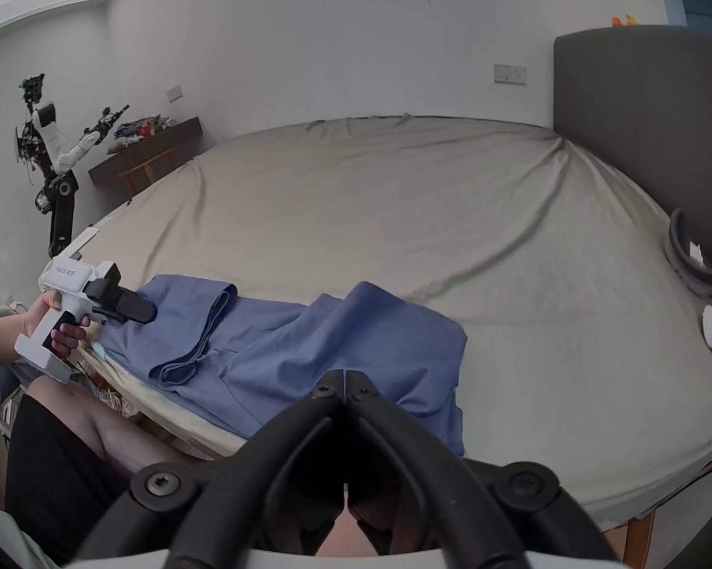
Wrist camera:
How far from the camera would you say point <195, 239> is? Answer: 18.6 in
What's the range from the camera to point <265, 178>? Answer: 26.9 in
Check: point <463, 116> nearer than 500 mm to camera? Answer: No
